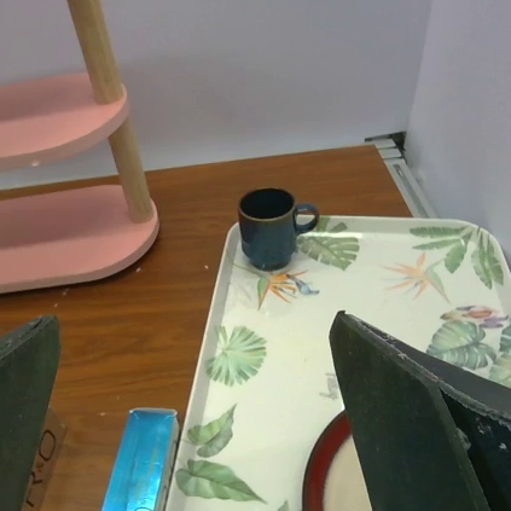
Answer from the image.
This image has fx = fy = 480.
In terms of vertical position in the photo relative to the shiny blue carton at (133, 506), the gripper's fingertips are further up.
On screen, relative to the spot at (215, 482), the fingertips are higher.
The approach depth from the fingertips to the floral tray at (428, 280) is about 23.5cm.
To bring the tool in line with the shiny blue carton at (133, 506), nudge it left.
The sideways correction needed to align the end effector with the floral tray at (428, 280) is 25.1cm right.
